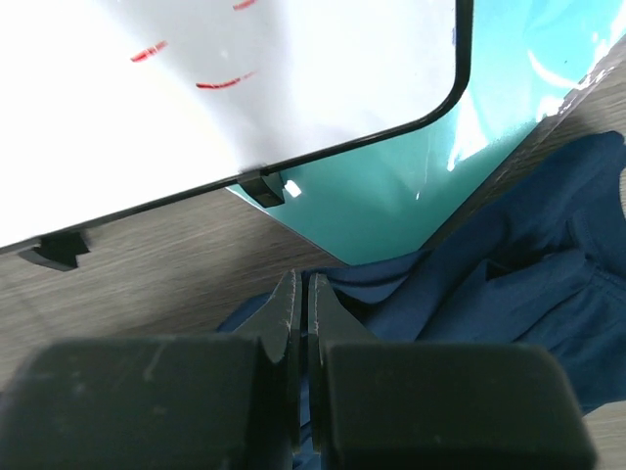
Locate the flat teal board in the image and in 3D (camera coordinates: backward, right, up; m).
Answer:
(391,196), at (-0.224, 0.045, 0.022)

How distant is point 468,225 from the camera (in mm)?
218

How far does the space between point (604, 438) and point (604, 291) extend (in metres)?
0.174

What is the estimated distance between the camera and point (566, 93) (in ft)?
0.626

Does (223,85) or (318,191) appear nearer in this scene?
(223,85)

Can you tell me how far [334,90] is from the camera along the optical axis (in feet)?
0.499

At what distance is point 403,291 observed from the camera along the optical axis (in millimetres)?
229

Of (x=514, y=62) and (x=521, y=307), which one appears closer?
(x=514, y=62)

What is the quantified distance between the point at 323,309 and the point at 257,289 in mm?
169

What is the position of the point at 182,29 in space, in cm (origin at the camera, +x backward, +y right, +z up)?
(-12.3, -4.3, 6.6)

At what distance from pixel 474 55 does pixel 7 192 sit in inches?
9.34

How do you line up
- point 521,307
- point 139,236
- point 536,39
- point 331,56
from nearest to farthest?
point 331,56
point 536,39
point 521,307
point 139,236

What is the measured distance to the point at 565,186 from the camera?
189 mm

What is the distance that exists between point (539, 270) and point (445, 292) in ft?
0.169

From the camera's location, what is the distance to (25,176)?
176 mm

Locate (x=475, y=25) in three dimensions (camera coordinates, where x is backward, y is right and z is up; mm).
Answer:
(-179, 76, 98)

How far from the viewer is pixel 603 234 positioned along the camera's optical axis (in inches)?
8.19

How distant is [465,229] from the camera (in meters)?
0.218
